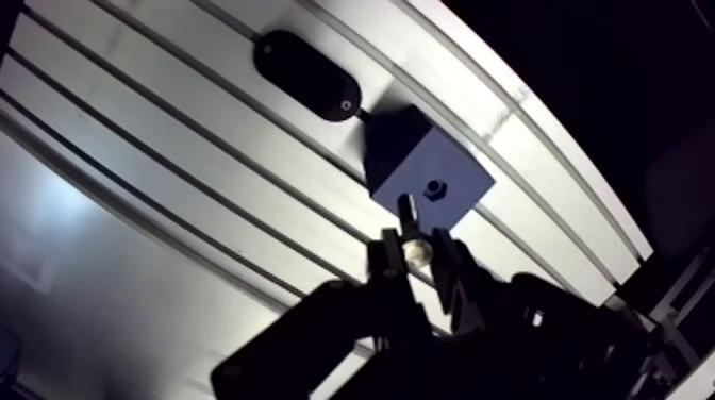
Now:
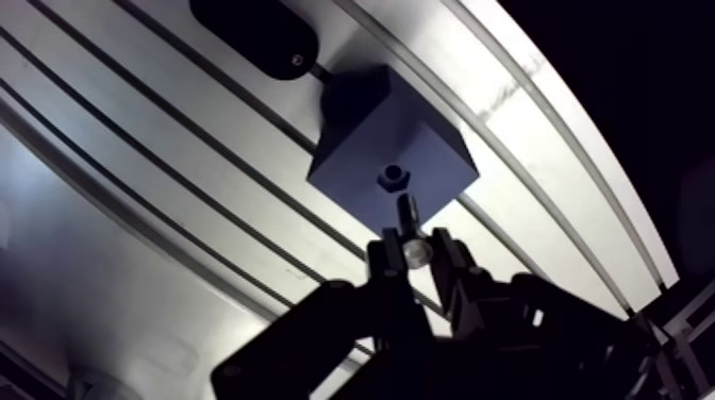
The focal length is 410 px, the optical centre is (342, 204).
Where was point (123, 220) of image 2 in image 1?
[182, 252]
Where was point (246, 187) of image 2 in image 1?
[299, 213]
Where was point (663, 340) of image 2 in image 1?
[650, 328]
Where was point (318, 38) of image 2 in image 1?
[361, 88]
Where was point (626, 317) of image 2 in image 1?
[612, 292]
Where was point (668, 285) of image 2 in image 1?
[645, 258]
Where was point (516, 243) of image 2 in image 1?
[518, 236]
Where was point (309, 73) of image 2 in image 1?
[354, 116]
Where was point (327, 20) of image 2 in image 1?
[368, 74]
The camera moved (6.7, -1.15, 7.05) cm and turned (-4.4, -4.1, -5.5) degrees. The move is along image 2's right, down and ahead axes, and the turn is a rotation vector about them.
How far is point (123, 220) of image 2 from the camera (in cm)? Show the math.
Match in image 1: (182, 252)
Lens distortion: too large to triangulate
Depth ≈ 35.4 cm
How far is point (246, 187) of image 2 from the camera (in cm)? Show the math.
Match in image 1: (299, 213)
Lens distortion: small
Corrected for the turn = (299, 213) rotated by (4.4, 4.1, 5.5) degrees = (329, 179)
Shift in x = 329 - 246 = 83 px
Pixels from centre = 329 - 342 = -13 px
Depth = (focal length × move right - pixels from centre × move ahead) / shift = (410 × 6.7 - (-13) × 7.05) / 83 = (2747 - (-91.65)) / 83 = 2838.65 / 83 = 34.2 cm
